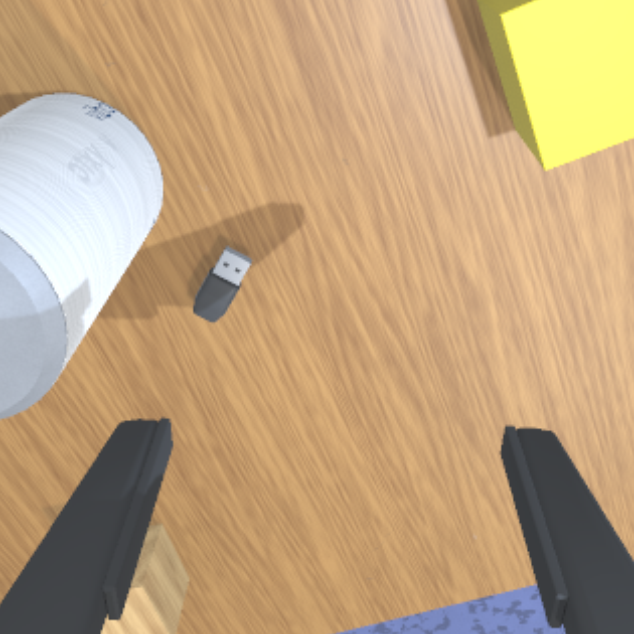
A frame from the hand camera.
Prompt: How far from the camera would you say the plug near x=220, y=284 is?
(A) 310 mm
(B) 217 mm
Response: A

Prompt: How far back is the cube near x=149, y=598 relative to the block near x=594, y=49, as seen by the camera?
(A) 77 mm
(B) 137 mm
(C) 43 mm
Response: B

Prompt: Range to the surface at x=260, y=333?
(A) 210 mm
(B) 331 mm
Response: B

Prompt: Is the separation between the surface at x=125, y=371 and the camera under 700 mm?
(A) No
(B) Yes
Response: B

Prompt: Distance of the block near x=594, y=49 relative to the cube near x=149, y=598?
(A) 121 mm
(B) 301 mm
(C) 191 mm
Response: B

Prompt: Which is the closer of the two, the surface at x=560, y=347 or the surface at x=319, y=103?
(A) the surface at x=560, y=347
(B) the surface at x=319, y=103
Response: B

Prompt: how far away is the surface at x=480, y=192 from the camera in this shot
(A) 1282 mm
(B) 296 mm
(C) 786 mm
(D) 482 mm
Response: B

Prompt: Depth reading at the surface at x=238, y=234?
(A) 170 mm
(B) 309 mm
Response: B

